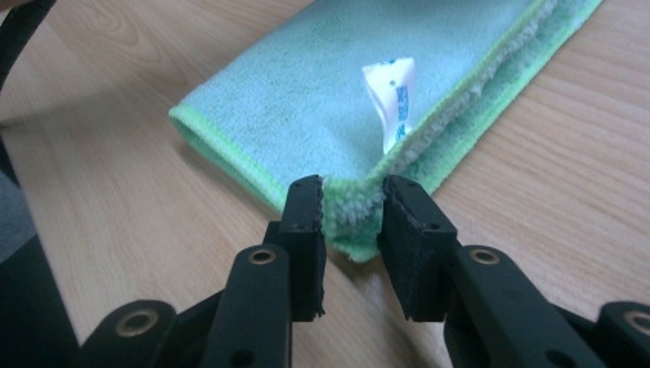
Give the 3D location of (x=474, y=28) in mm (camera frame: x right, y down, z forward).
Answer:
(74, -77, 164)

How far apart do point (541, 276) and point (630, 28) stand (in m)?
0.139

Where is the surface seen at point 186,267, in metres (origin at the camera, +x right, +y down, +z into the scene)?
(-0.052, 0.032, 0.126)

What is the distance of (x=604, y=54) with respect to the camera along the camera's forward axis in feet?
0.492

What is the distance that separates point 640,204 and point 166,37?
0.273 m

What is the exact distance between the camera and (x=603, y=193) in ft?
0.372

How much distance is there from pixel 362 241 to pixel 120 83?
198 millimetres

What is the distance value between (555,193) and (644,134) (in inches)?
1.76

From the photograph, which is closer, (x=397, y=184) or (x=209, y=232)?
(x=397, y=184)

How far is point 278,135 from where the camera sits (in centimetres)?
14.4

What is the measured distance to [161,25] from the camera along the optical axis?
24.6 centimetres

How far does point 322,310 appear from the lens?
0.348ft

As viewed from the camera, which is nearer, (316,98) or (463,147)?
(463,147)

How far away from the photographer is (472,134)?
0.134 m

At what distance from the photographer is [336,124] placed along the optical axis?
0.145m

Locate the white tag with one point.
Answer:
[393,97]

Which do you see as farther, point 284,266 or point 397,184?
point 397,184

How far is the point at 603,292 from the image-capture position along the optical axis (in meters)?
0.097
